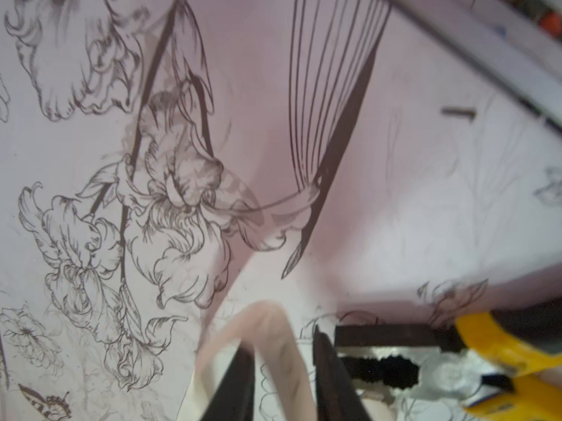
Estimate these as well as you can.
Query: Find the distance between point [81, 306] and the camera. Report lengths in cm. Roughly is fine. Say it as you would aloud.
Result: seventeen centimetres
Query: Is point [16, 326] further back in the scene than point [290, 54]?
Result: yes
Query: Let me know the depth of point [520, 414]. Report lengths in cm. Roughly is fine. Say it as you would aloud.
Result: nine centimetres
